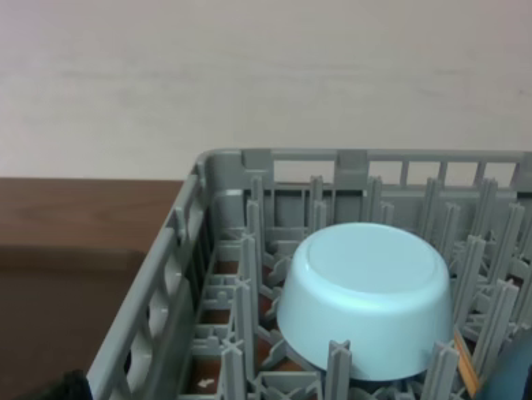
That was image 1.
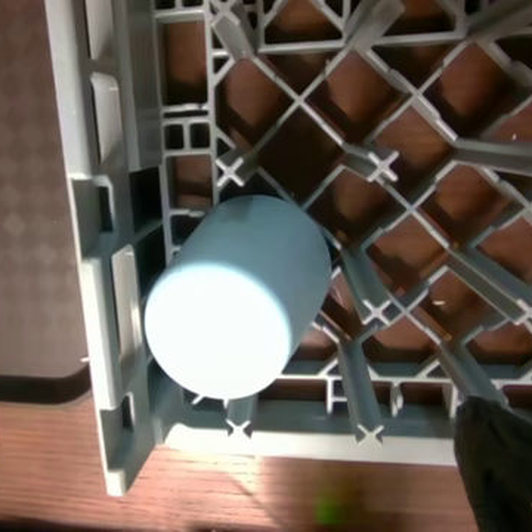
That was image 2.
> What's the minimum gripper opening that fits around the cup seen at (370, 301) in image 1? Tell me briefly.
4.1 inches, roughly.
